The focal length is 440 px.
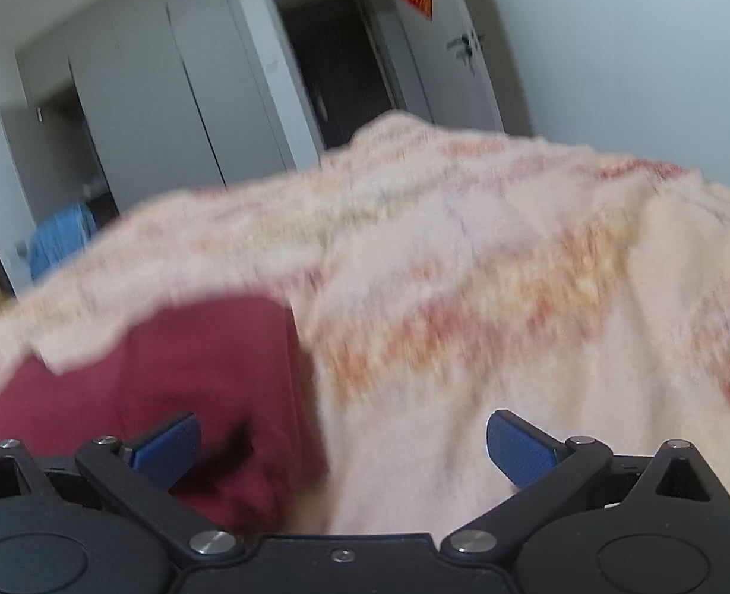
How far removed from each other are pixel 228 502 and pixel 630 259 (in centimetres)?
25.3

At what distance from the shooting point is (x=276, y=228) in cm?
65.1

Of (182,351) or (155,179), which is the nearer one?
(182,351)

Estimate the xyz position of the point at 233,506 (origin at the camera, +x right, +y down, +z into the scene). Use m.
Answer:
(-0.044, 0.071, 0.133)

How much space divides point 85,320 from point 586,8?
2056 millimetres

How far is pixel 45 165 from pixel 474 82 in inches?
117.71

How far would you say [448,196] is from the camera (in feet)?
1.634

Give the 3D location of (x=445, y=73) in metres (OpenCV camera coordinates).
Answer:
(0.489, -1.324, 2.375)

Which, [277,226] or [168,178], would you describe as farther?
[168,178]

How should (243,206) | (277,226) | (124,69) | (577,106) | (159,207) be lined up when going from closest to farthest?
(277,226) → (243,206) → (159,207) → (577,106) → (124,69)

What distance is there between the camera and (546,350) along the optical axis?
8.28 inches

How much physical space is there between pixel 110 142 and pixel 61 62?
0.826m

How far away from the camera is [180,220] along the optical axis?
4.726 feet

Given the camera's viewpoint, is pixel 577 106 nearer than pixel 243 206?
No

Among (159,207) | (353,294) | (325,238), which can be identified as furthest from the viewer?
(159,207)

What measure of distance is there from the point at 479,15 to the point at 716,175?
1.823m

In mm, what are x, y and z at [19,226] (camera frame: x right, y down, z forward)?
(-2256, -484, 2246)

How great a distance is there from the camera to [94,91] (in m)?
2.485

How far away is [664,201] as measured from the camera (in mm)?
285

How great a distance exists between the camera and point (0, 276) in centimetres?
175.1

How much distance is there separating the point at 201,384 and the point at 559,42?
7.415 ft

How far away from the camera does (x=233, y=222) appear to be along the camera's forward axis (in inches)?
37.60

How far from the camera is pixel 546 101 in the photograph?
210.7 cm
